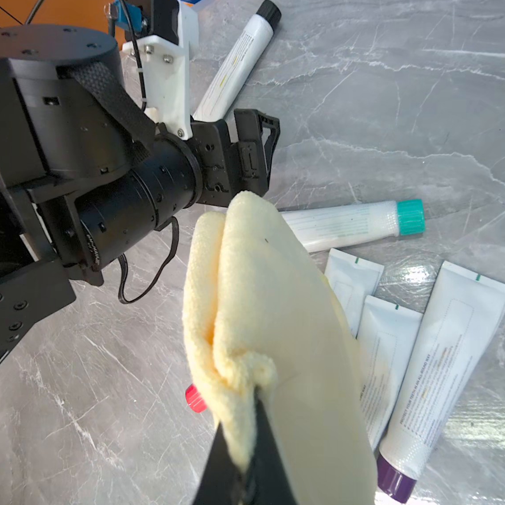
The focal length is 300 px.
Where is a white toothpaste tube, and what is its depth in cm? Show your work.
Pixel: (470, 301)
Endpoints: (388, 494), (479, 274)
Size in pixels = √((479 - 388)² + (494 - 274)²) = 238 px
True size ≈ 17.5 cm
Distance = focal length × true size / size in pixels = 300 × 17.5 / 238 = 22.1 cm
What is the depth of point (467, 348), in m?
0.229
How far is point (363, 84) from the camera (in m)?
0.316
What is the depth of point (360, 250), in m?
0.288
